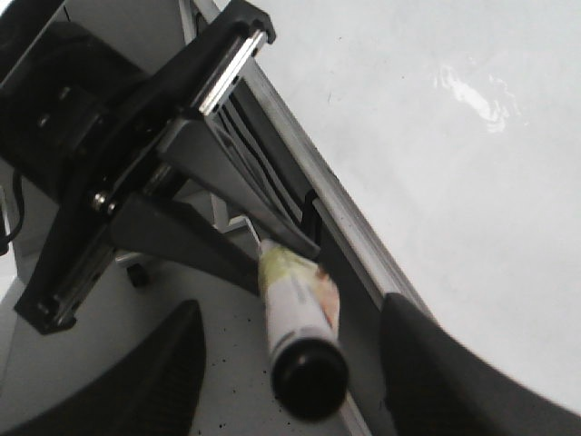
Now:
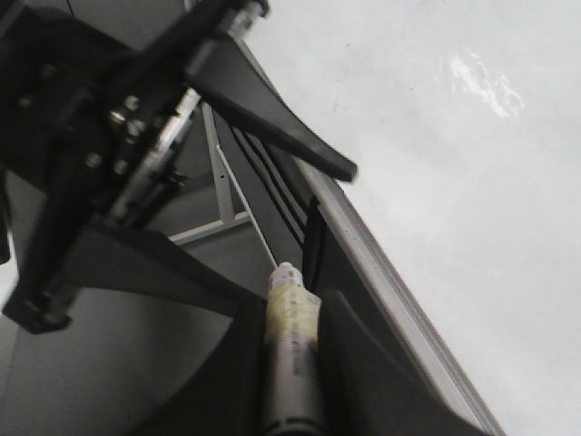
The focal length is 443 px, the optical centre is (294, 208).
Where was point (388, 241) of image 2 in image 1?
[382, 226]
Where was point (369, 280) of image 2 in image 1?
[364, 264]
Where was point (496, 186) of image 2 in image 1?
[486, 168]
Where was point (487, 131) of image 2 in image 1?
[476, 115]
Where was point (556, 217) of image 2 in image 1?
[544, 195]
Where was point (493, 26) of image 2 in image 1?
[481, 15]
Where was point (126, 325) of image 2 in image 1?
[120, 330]
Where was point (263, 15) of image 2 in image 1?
moved
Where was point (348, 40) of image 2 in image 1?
[341, 33]
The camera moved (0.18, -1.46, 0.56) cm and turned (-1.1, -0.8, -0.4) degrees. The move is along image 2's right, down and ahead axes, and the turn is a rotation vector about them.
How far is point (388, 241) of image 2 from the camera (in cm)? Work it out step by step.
Match in image 1: (382, 226)
Lens distortion: small
Without the rotation = (382, 226) rotated by (1.1, 0.8, 0.4) degrees = (388, 218)
Parallax in y = 218 - 241 = -23 px
Pixels from centre = 218 - 208 = 10 px
Depth = (focal length * move down - pixels from centre * move ahead) / parallax = (443 * (-1.46) - 10 * 0.56) / (-23) = (-646.78 - 5.6) / (-23) = -652.38 / (-23) = 28.4 cm
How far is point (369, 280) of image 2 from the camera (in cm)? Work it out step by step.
Match in image 1: (364, 264)
Lens distortion: small
Without the rotation = (364, 264) rotated by (1.1, 0.8, 0.4) degrees = (370, 256)
Parallax in y = 256 - 280 = -24 px
Pixels from centre = 256 - 208 = 48 px
Depth = (focal length * move down - pixels from centre * move ahead) / parallax = (443 * (-1.46) - 48 * 0.56) / (-24) = (-646.78 - 26.88) / (-24) = -673.66 / (-24) = 28.1 cm
